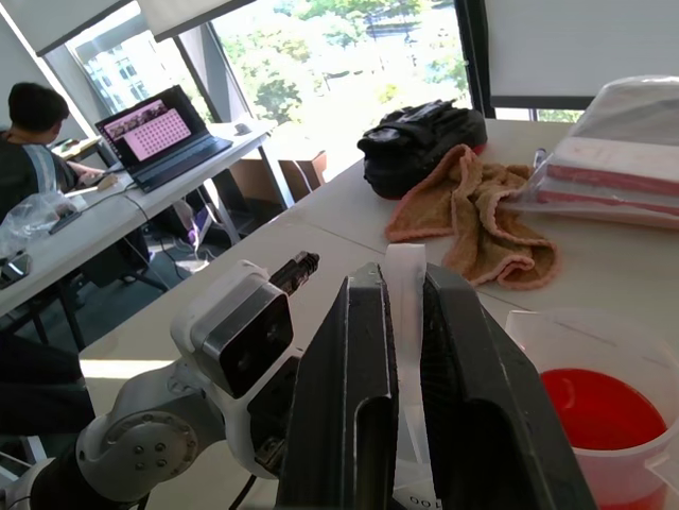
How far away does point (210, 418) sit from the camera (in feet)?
0.787

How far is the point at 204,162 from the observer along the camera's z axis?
1.343 m

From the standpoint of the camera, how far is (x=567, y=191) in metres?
0.460

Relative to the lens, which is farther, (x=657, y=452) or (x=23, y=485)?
(x=23, y=485)

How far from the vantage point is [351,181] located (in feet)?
2.572

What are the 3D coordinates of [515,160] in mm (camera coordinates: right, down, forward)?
(283, -146, 652)

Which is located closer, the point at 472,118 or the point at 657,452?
the point at 657,452

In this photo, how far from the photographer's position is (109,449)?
0.775ft

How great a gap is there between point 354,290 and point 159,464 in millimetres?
229

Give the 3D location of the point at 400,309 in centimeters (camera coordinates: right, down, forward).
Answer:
(1.4, 1.2, 8.8)

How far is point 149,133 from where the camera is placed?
1.458m

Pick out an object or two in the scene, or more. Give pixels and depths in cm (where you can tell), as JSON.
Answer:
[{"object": "person", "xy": [37, 113]}, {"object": "white plunger", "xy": [407, 308], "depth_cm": 8.8}]

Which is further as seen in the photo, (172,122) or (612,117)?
(172,122)

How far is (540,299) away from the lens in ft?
1.377

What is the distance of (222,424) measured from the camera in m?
0.242

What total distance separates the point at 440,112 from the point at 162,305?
1.818ft

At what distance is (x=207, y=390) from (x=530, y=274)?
0.358m
